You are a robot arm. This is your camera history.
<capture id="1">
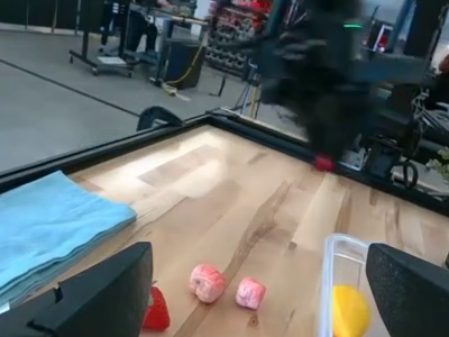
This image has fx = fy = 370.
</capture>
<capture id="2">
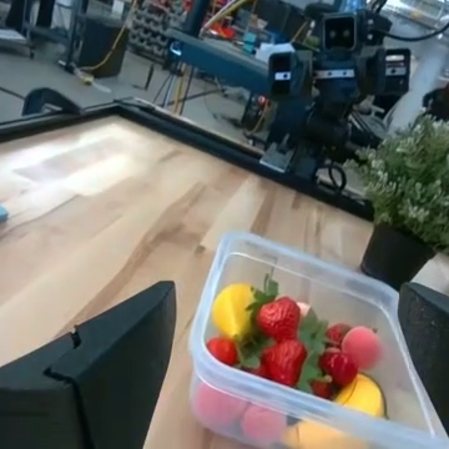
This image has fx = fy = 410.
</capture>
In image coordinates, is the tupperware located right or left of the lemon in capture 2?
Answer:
Right.
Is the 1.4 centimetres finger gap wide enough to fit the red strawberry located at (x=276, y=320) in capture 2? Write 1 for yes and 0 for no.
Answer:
0
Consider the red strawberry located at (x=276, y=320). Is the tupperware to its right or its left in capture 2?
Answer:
Right.
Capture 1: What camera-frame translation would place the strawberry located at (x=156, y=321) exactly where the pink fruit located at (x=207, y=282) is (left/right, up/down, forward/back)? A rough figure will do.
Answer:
Right by 4 centimetres, up by 2 centimetres, forward by 4 centimetres.
